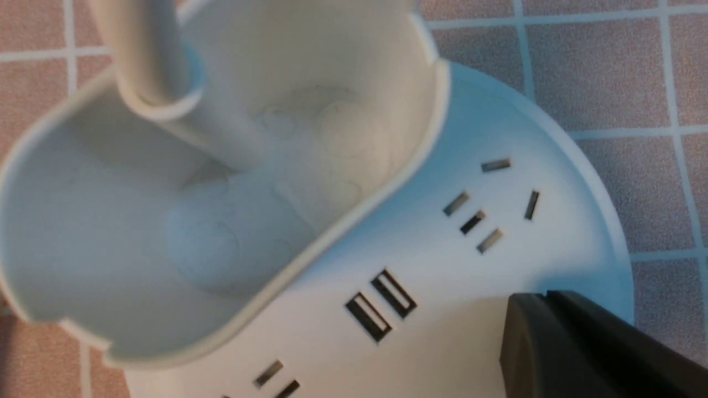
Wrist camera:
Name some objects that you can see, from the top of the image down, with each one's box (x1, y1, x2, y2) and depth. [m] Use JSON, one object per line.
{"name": "small black rectangular piece", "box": [481, 158, 511, 173], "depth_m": 0.116}
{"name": "small black rectangular piece", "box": [444, 191, 470, 217], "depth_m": 0.115}
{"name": "small black rectangular piece", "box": [477, 228, 503, 254], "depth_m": 0.115}
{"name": "small black rectangular piece", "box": [371, 269, 417, 319], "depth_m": 0.114}
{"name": "small black rectangular piece", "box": [345, 292, 392, 343], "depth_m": 0.114}
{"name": "small black rectangular piece", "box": [254, 360, 283, 389], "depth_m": 0.113}

